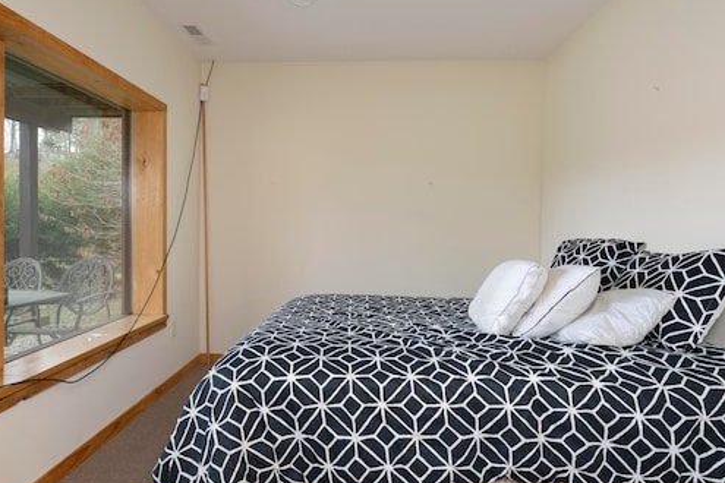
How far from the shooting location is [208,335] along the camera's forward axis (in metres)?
3.54

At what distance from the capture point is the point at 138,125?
9.27 feet

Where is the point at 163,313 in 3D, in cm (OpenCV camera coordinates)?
(-131, 47, 291)

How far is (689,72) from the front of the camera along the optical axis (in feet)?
6.54

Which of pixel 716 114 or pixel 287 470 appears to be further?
pixel 716 114

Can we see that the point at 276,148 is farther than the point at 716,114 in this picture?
Yes

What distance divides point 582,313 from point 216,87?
9.88 feet

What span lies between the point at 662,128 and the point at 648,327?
1.03 metres

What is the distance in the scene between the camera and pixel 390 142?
3521 mm

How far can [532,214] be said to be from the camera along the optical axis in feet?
11.7

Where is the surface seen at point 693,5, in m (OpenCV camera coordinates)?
(1.39, -1.00, 1.95)

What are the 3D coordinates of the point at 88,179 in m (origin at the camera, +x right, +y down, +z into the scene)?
(-1.53, -0.35, 2.43)

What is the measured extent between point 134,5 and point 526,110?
9.11ft

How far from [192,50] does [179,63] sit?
232 millimetres

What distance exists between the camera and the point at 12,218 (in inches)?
73.5

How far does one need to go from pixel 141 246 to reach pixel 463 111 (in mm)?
2526

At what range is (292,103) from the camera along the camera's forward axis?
3.50 metres

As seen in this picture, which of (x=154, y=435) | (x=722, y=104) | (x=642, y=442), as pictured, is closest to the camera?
(x=642, y=442)

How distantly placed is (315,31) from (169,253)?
1.77m

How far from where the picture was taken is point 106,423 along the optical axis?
2258 millimetres

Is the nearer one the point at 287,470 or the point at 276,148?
the point at 287,470

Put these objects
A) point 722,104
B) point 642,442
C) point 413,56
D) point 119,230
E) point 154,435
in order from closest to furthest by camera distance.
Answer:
point 642,442
point 722,104
point 154,435
point 119,230
point 413,56

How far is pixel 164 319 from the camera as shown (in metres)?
2.89
